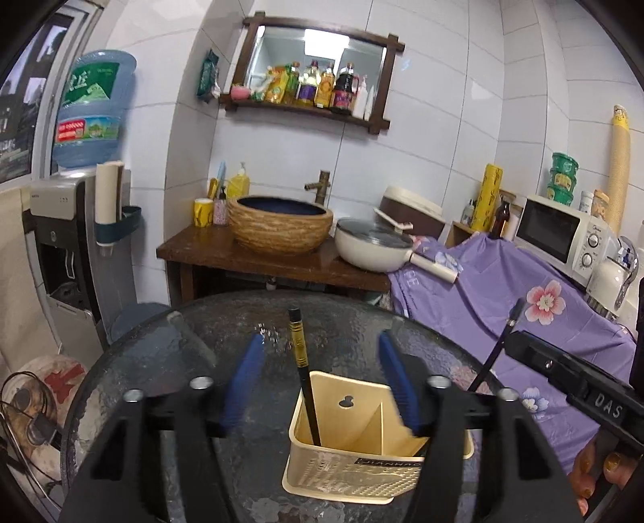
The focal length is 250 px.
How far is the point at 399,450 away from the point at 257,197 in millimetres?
987

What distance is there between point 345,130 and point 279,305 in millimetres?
872

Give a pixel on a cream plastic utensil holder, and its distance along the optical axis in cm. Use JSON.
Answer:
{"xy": [354, 462], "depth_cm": 13.3}

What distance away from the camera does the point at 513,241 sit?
0.858 m

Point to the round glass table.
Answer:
(160, 362)

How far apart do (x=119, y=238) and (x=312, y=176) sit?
844mm

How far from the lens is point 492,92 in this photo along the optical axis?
0.889 meters

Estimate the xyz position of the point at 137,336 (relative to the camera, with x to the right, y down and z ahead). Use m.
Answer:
(-0.336, 0.120, 0.346)

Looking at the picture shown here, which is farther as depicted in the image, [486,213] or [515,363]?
[486,213]

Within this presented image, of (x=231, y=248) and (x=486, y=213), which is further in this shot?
(x=486, y=213)

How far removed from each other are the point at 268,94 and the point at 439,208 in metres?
0.901

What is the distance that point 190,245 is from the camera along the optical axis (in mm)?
764

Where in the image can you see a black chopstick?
[304,381]

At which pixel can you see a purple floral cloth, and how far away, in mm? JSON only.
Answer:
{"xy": [523, 322], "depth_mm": 607}

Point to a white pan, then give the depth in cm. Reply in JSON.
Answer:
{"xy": [374, 245], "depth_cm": 75.9}

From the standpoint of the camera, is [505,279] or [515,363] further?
[505,279]

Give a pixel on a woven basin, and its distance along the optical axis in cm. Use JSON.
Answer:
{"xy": [281, 225], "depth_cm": 72.7}

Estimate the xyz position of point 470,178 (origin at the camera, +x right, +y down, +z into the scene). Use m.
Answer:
(0.826, -0.515, 1.121)

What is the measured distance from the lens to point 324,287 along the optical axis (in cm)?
82.9

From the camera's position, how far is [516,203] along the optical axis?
2.852 ft

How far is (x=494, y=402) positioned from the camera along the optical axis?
0.201 feet

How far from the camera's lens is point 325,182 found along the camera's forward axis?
1.012m

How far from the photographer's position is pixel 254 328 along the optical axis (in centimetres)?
46.2
